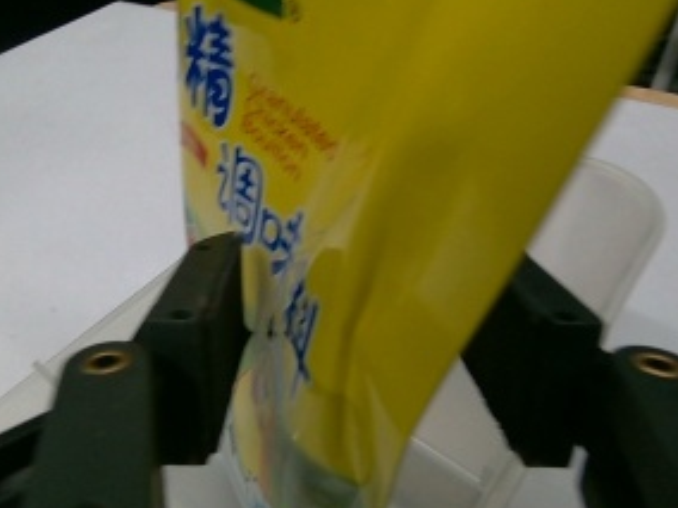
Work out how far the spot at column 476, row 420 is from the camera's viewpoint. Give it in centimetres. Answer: About 19.7 cm.
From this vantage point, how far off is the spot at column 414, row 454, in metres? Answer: About 0.191 m.
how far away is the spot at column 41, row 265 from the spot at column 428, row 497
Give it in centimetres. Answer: About 23.9 cm.
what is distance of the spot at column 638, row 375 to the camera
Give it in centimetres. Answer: About 6.9 cm.
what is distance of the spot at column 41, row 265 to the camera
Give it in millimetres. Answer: About 285 mm.
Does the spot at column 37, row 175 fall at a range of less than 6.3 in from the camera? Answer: No.
